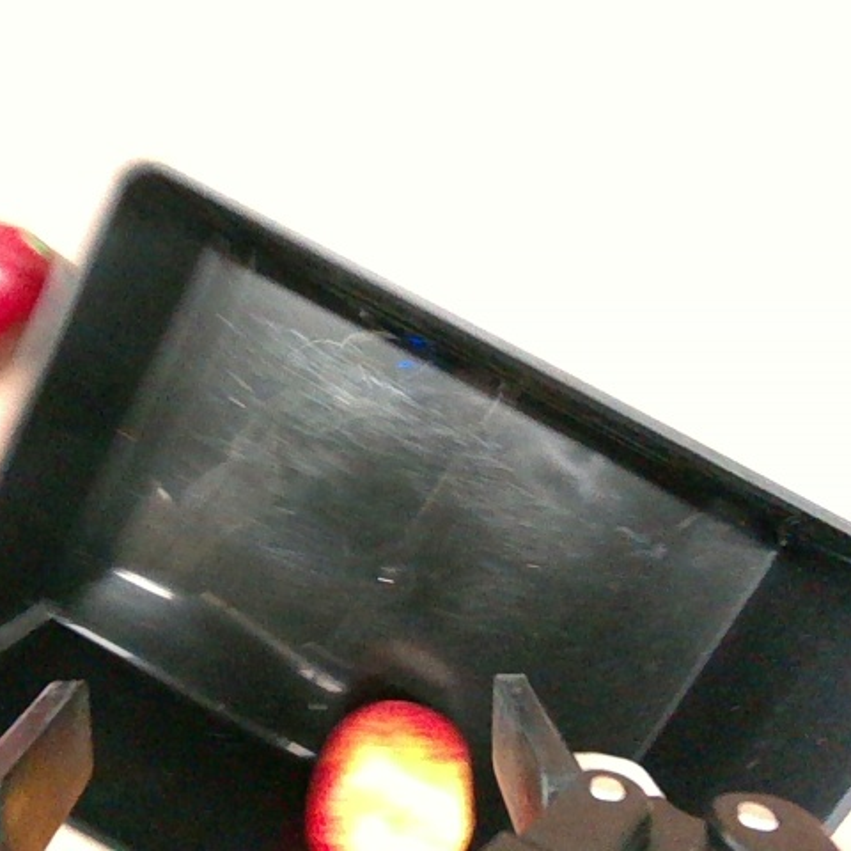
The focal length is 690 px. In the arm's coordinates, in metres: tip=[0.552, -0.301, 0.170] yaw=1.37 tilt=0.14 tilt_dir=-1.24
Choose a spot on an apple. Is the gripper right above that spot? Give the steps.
Apple: at (390, 788)
Spot straight below the gripper: (359, 506)
Offset right in the picture ≈ 0.017 m
Offset up in the picture ≈ -0.105 m
Picture right, in the arm's axes = (cos(yaw), sin(yaw)) = (cos(1.37), sin(1.37)) = (0.199, 0.980)
Picture up, in the arm's axes = (-sin(yaw), cos(yaw)) = (-0.980, 0.199)
Move = offset right * picture right + offset up * picture up = 0.017 * (0.199, 0.980) + (-0.105) * (-0.980, 0.199) = (0.106, -0.004) m
New position = tip + move = (0.552, -0.301) + (0.106, -0.004) = (0.658, -0.305) m
Length of the move = sqrt(0.106^2 + (-0.004)^2) = 0.106 m
Lined up (within 0.02 m)? 0.106 >= 0.02, so no
